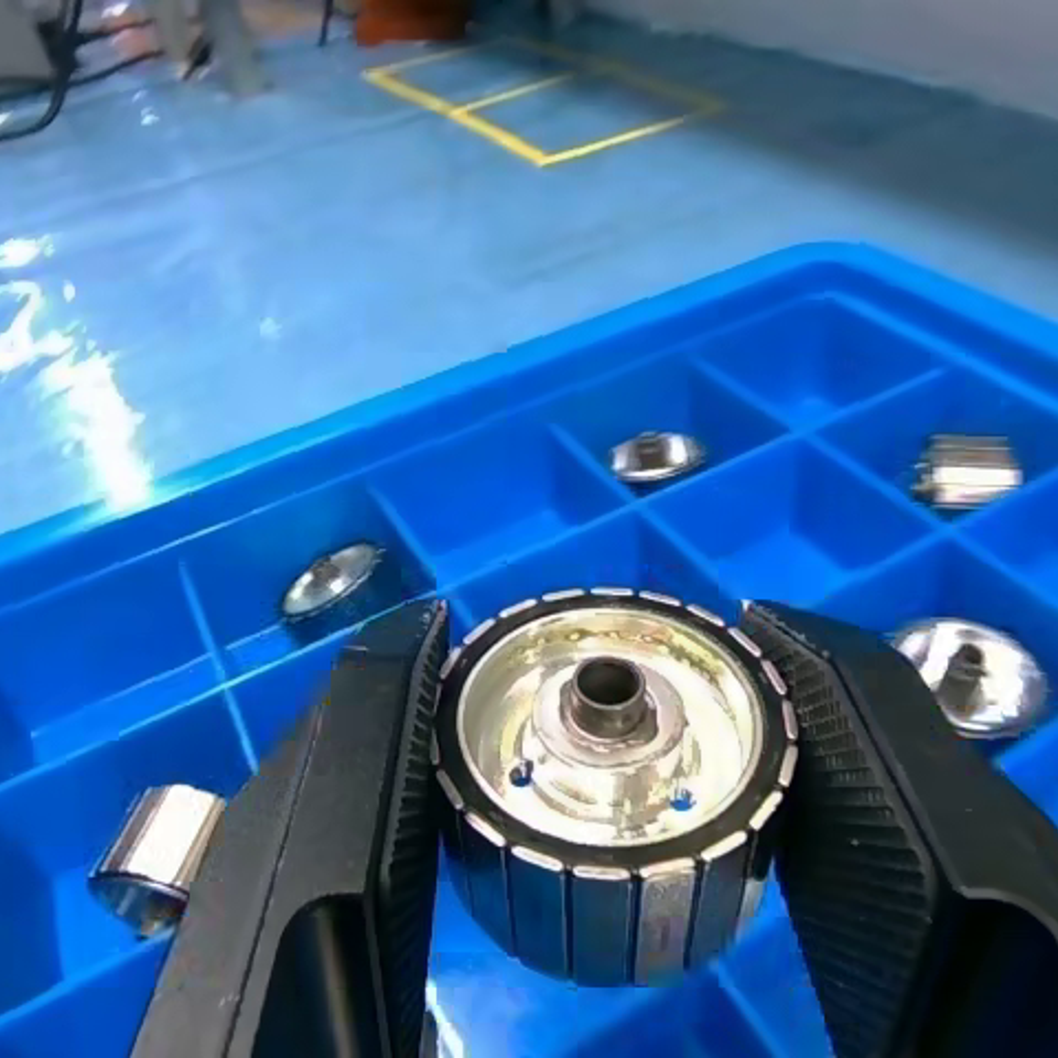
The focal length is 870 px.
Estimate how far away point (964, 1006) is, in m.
0.062
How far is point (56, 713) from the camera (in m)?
0.216
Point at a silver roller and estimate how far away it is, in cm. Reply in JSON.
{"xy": [605, 772], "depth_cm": 7.7}
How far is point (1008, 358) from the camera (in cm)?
22.7
